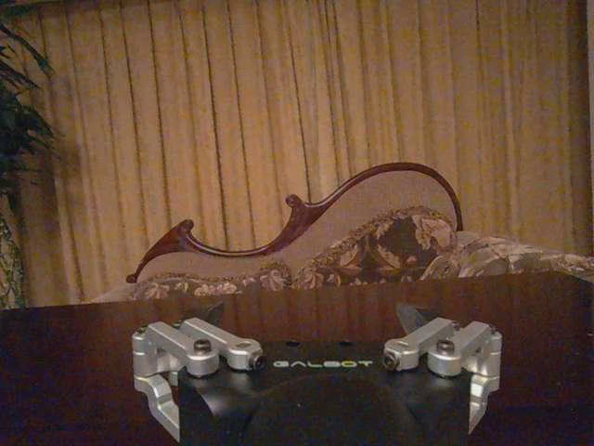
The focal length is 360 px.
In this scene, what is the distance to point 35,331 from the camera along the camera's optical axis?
1.787ft

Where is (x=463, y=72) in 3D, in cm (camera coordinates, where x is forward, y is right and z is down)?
(221.5, 105.2, -94.2)

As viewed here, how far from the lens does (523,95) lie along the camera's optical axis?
220.1 centimetres

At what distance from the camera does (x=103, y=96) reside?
235.1cm

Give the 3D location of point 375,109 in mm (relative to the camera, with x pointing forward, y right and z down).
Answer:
(2262, 517, -730)

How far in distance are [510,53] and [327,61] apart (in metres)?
1.116

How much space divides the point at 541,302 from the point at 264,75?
2139mm

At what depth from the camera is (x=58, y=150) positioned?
239.6 centimetres

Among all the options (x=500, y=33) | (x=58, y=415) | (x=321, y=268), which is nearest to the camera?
(x=58, y=415)

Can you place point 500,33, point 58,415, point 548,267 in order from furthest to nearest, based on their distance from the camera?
point 500,33 > point 548,267 > point 58,415

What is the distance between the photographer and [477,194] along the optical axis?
228.6 centimetres

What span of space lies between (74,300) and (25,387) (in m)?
2.420

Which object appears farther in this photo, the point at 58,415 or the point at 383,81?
the point at 383,81

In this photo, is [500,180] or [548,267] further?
[500,180]

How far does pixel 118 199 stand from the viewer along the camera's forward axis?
2418 millimetres

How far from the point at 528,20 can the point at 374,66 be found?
949mm

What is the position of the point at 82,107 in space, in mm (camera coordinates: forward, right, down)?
(2366, -1387, -781)

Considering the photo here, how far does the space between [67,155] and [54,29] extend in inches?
31.95

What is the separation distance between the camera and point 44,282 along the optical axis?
2.492 m

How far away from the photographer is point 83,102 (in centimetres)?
236.4

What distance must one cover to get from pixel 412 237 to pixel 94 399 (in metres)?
1.349

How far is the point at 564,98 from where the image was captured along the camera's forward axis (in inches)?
85.91

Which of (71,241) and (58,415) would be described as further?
(71,241)
